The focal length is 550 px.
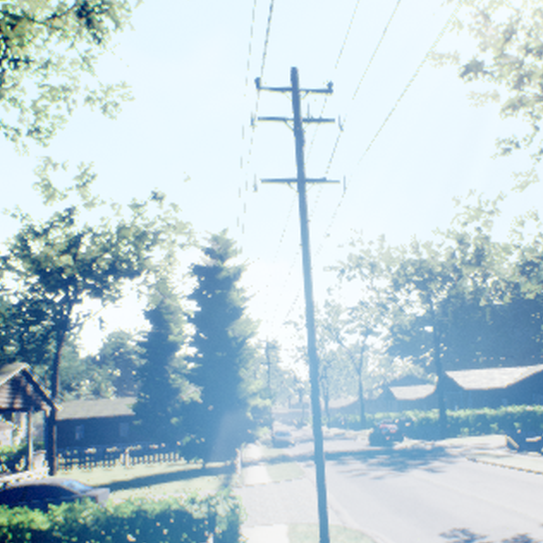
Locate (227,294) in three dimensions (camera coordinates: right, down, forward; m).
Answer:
(-2.80, 1.82, 38.87)

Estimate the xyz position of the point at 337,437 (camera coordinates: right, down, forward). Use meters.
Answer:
(8.20, 20.10, 63.87)

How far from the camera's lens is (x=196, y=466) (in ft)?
125

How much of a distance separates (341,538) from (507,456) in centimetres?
1891

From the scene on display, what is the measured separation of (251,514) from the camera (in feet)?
56.5

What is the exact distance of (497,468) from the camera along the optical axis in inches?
938

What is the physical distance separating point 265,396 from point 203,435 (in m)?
5.14

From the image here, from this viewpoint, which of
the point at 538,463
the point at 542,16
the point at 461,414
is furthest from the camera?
the point at 461,414

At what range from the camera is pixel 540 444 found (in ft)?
89.0

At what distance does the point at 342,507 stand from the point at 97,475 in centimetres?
2554

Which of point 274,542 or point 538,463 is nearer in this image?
point 274,542

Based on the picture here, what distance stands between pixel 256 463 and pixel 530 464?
18331 millimetres

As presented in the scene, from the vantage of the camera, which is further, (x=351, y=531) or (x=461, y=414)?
(x=461, y=414)

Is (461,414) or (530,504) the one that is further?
(461,414)

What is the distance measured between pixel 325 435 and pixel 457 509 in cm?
5817

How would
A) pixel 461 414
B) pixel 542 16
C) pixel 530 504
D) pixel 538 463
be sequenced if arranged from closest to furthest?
1. pixel 530 504
2. pixel 542 16
3. pixel 538 463
4. pixel 461 414

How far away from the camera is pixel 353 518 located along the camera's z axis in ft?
50.0

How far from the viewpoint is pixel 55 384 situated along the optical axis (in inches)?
1653

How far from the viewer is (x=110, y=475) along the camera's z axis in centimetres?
3664

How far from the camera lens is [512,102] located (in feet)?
90.7

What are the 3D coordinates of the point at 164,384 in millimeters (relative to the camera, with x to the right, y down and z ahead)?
(-11690, 12988, 62653)

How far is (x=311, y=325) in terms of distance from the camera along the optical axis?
13.2 metres

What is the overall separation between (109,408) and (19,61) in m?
59.4
